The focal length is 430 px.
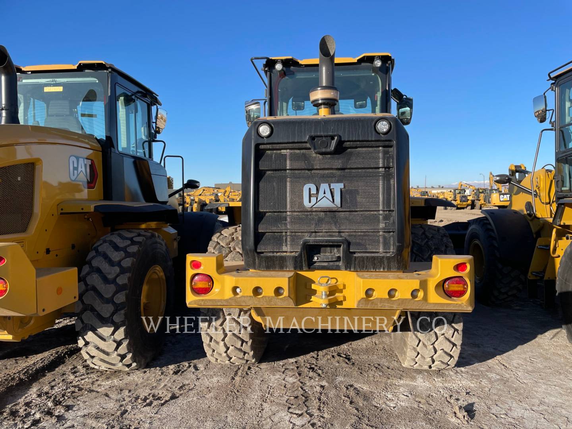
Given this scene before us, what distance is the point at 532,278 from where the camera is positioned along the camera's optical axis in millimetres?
5281

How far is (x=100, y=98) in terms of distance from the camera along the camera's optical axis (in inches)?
174

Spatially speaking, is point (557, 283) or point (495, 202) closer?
point (557, 283)

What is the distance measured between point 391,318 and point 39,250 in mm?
2730

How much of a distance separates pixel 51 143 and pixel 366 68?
332 centimetres

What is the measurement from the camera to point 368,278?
9.55 feet

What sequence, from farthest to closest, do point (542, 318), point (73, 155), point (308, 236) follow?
point (542, 318) → point (73, 155) → point (308, 236)

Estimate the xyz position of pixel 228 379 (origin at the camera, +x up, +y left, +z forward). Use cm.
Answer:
(-134, 47, 349)

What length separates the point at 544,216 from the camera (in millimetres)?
5500

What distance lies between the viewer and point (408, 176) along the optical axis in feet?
10.3

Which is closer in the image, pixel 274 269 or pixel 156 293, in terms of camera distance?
pixel 274 269

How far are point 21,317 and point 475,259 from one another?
18.8 ft

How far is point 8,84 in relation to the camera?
369 centimetres

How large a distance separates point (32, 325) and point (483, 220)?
18.2 feet

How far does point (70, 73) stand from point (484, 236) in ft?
17.8

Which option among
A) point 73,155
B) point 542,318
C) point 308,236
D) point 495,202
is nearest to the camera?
point 308,236

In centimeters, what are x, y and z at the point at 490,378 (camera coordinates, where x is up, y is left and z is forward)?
(-133, -166, 350)

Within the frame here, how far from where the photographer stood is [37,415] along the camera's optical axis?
296 cm

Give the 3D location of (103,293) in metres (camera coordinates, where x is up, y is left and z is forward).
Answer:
(-0.63, 1.45, 3.43)

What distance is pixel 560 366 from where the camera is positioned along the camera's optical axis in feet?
12.3

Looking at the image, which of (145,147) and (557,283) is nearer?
(557,283)

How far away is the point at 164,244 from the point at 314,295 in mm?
1962

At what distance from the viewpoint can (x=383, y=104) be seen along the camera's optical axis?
4820 millimetres
